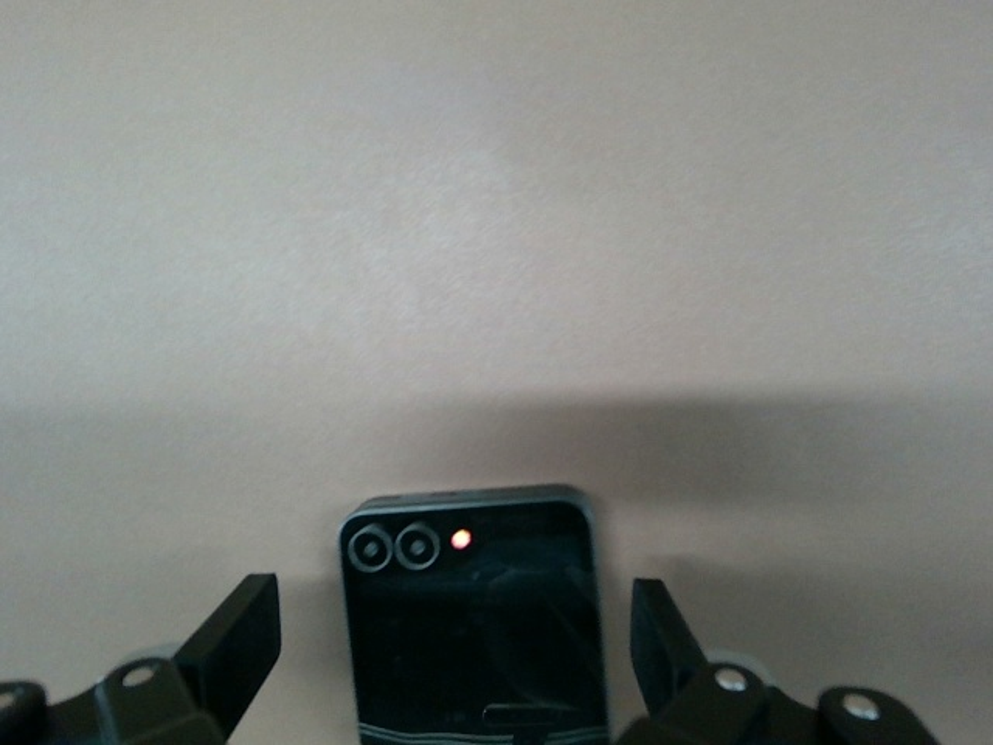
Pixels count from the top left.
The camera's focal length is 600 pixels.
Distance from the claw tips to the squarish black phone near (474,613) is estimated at 0.9 cm.
